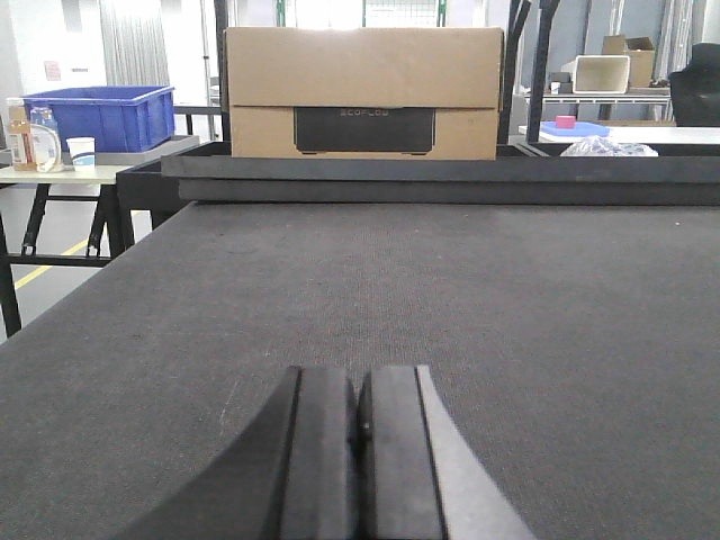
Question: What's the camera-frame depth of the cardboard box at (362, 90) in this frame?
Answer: 960 millimetres

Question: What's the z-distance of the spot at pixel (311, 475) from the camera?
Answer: 81 millimetres

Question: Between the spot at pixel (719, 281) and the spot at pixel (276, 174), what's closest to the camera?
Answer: the spot at pixel (719, 281)

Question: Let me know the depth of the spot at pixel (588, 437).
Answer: 356 millimetres

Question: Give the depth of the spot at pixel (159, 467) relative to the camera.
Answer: 328 millimetres

